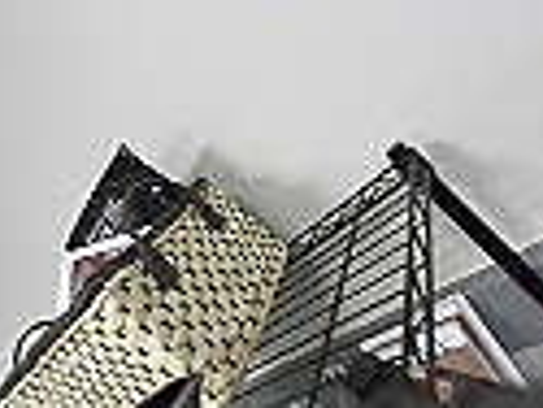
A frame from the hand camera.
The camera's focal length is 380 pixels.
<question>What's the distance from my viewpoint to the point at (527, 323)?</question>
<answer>Close to 0.530 m.</answer>
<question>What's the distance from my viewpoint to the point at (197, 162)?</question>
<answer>Close to 0.629 m.</answer>
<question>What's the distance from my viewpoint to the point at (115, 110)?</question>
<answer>Close to 0.635 m.</answer>
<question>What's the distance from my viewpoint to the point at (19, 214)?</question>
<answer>Close to 0.856 m.</answer>
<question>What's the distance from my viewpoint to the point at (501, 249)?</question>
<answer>Close to 0.466 m.</answer>
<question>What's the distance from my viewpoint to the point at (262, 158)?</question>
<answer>Close to 0.586 m.</answer>
